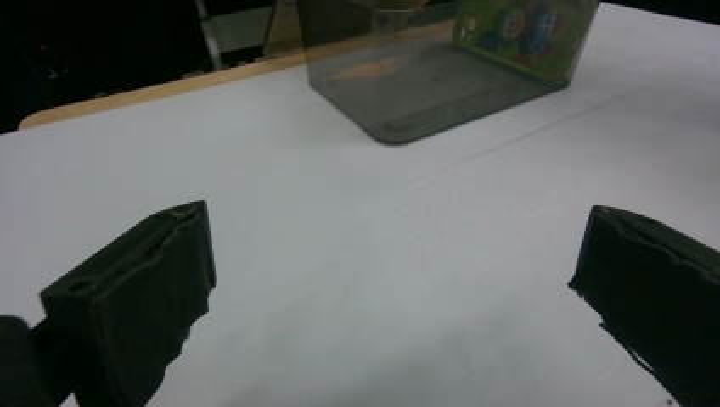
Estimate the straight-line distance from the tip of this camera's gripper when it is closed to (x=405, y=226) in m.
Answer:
0.114

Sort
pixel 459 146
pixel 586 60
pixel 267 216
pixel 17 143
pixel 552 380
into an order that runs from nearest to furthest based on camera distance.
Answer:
pixel 552 380 < pixel 267 216 < pixel 459 146 < pixel 17 143 < pixel 586 60

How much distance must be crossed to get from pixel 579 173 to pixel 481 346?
16.1 cm

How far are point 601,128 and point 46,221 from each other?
0.419m

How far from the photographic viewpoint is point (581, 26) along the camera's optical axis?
0.317m

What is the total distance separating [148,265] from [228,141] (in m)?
0.263

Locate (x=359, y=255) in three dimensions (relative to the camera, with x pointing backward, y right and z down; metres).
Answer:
(-0.210, -0.001, 0.029)

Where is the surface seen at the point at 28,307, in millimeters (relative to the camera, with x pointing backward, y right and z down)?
(-192, -174, 54)

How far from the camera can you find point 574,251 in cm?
20.5

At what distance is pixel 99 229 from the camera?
9.22 inches

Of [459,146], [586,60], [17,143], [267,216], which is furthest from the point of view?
[586,60]

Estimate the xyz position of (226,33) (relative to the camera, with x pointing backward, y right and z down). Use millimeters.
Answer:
(-1551, -565, -724)

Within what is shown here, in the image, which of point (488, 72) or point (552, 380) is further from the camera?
point (488, 72)

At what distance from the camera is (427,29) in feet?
0.798

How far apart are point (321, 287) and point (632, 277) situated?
146mm

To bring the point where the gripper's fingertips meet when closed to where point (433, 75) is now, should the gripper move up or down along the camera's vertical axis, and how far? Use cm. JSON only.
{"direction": "up", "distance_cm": 10.1}

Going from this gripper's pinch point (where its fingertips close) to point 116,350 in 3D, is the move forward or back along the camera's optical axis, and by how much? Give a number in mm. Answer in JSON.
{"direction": "back", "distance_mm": 56}

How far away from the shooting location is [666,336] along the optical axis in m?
0.066

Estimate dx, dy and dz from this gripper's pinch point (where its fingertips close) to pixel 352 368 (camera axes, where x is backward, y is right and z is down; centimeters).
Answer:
(-4.7, -1.3, 6.5)

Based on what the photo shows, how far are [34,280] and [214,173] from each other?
0.121 meters

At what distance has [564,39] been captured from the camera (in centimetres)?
31.6

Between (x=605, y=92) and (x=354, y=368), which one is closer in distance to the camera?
(x=354, y=368)

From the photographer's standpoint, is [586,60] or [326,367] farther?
[586,60]

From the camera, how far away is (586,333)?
0.169m

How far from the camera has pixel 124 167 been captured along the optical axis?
286mm

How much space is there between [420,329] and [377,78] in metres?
0.171

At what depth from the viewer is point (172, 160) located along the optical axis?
292 millimetres
